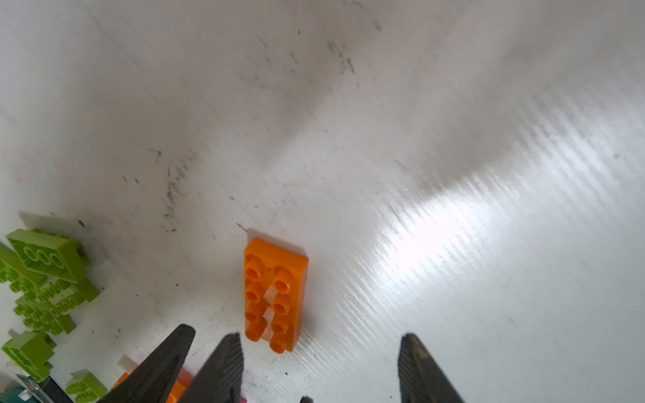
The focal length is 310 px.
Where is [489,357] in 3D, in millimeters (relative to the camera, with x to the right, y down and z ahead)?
(79, 68, 151)

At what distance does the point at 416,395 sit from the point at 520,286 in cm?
7.1

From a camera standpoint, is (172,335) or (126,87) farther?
(126,87)

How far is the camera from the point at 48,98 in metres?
0.162

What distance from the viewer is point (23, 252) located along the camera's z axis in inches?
9.26

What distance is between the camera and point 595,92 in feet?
0.295

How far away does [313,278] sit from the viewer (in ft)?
0.534

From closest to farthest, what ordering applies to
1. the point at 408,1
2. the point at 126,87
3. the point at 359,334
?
the point at 408,1
the point at 126,87
the point at 359,334

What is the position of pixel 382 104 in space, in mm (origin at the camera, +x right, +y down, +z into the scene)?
(22, -33, 110)

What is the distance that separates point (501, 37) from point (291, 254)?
0.392 feet

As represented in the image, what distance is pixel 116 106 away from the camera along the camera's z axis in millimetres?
150

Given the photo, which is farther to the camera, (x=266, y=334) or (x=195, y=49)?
(x=266, y=334)

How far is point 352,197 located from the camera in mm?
133

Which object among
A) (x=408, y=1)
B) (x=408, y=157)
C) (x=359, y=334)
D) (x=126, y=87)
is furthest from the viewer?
(x=359, y=334)

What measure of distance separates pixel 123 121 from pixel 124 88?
18mm

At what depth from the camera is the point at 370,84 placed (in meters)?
0.108

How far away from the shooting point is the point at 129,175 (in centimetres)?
17.0

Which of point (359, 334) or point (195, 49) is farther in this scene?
point (359, 334)

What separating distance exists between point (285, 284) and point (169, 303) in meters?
0.113

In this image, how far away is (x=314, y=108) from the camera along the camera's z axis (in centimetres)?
11.9

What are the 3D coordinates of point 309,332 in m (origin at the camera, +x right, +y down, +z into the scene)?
(-0.007, 0.071, 0.185)

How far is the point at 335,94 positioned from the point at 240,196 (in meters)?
0.070

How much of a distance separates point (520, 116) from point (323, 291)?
0.378ft
